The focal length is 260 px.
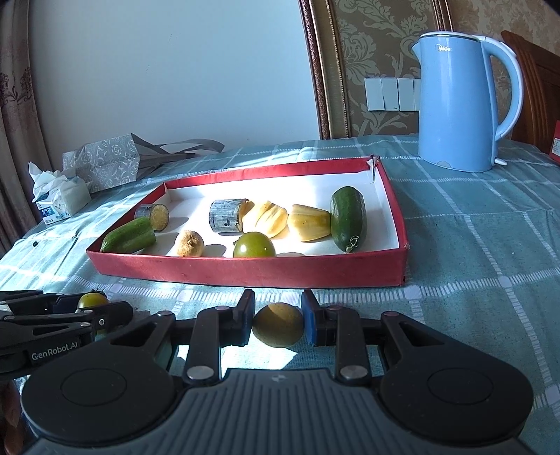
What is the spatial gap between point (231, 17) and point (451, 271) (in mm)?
778

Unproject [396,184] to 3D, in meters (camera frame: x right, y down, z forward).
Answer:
(0.157, -0.063, 0.319)

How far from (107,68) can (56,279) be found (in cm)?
84.6

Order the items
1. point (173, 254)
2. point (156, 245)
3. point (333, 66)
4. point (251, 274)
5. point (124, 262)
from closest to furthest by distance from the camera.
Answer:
1. point (251, 274)
2. point (124, 262)
3. point (173, 254)
4. point (156, 245)
5. point (333, 66)

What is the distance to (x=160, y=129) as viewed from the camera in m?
0.755

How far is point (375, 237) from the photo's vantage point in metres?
0.224

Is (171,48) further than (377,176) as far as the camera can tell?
Yes

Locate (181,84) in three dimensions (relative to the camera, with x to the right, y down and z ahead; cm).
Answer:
(-29.5, -45.2, 66.9)

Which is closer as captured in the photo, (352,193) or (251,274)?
(251,274)

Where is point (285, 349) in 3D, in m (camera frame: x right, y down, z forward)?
(0.005, 0.072, 0.150)

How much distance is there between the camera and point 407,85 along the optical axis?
53.1cm

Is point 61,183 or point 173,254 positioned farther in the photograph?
point 61,183

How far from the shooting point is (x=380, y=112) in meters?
0.590

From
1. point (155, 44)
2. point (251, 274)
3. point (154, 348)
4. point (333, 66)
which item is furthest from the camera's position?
point (155, 44)

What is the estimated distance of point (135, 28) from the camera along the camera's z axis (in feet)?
1.906

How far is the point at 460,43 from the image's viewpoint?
24.1 centimetres

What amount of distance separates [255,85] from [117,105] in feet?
1.747

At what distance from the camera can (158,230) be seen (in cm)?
30.0

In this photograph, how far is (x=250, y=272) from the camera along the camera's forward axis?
0.188 m

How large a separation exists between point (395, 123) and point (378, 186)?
427 millimetres

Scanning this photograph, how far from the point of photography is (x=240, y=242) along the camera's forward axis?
20.1 centimetres

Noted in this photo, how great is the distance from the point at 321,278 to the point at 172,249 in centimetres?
16.7

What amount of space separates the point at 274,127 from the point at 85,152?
0.526 metres
